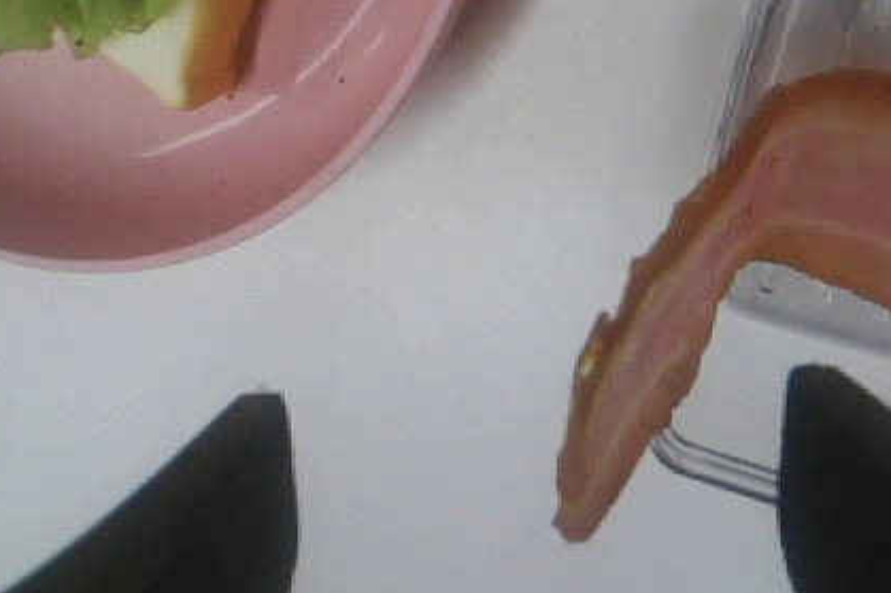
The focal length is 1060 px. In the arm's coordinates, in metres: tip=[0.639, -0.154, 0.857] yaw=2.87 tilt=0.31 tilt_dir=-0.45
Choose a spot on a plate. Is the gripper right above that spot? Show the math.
Plate: at (28, 156)
Going straight down, the gripper lands at: (663, 185)
Error right in the picture ≈ -0.144 m
Error up in the picture ≈ -0.005 m, ignoring height (the point only appears above the landing spot because of the viewpoint)
Picture right, in the arm's axes = (cos(yaw), sin(yaw)) = (cos(2.87), sin(2.87)) = (-0.963, 0.268)
Picture up, in the arm's axes = (-sin(yaw), cos(yaw)) = (-0.268, -0.963)
Move = error right · picture right + error up · picture up = -0.144 · (-0.963, 0.268) + (-0.005) · (-0.268, -0.963) = (0.140, -0.034) m
Target = tip + move = (0.639, -0.154) + (0.140, -0.034) = (0.779, -0.188) m
Distance to move = √(0.140² + (-0.034)²) = 0.144 m
Lined up (within 0.02 m)? 0.144 ≥ 0.02, so no
